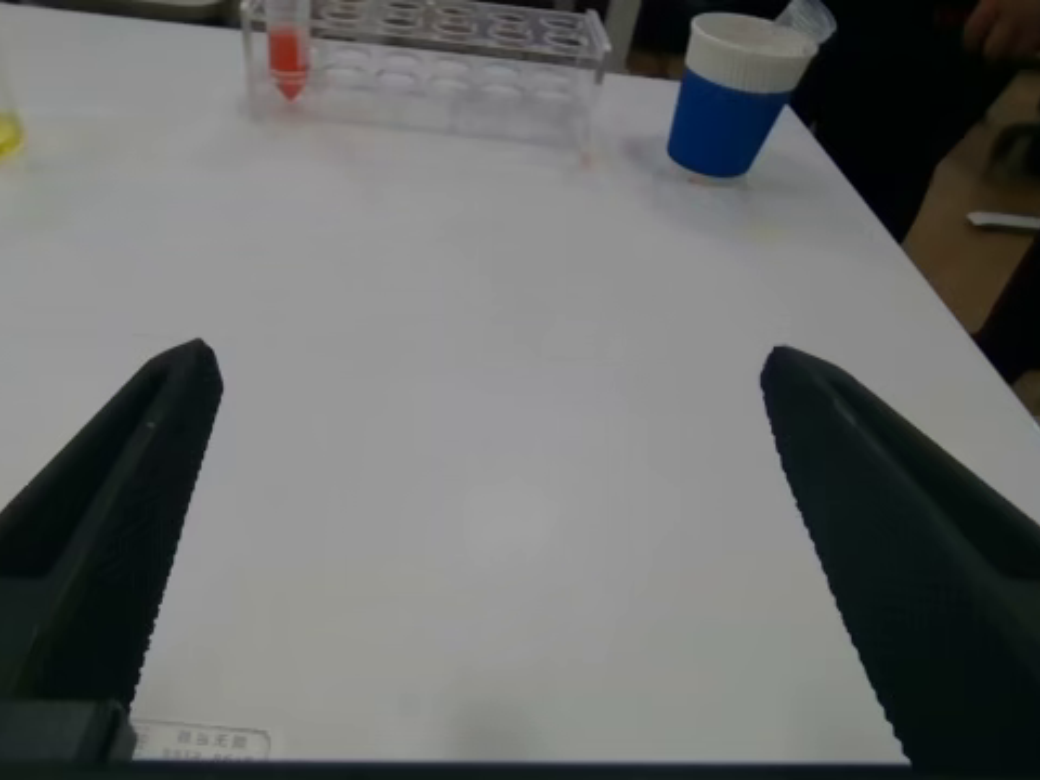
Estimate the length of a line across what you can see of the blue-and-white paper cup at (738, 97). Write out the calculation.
Actual size ≈ 6.4 cm
Edges: (682, 86), (784, 107)
Apparent size = √((784 - 682)² + (107 - 86)²) = 104 px
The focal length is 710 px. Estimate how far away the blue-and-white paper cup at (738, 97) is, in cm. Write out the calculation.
Distance = focal length × actual size / apparent size = 710 × 6.4 / 104 = 43.7 cm
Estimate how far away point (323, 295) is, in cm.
35.9
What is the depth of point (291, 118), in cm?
50.2
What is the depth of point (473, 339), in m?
0.34
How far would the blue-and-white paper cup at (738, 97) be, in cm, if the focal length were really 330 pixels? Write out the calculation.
Distance = focal length × actual size / apparent size = 330 × 6.4 / 104 = 20.3 cm
